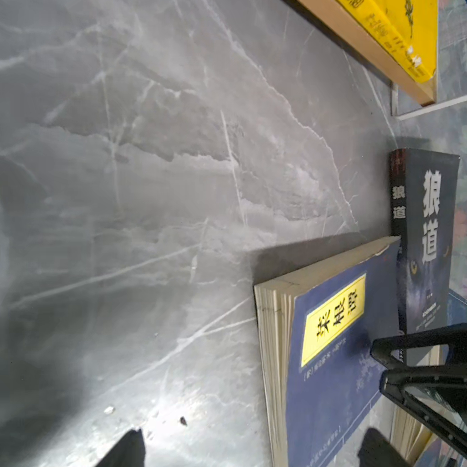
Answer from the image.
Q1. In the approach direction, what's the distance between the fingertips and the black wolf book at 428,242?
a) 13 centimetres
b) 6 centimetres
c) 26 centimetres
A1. c)

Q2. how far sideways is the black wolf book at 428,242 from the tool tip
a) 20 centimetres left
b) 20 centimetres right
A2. b)

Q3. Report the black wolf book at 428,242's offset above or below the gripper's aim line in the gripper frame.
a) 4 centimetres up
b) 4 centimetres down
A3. b)

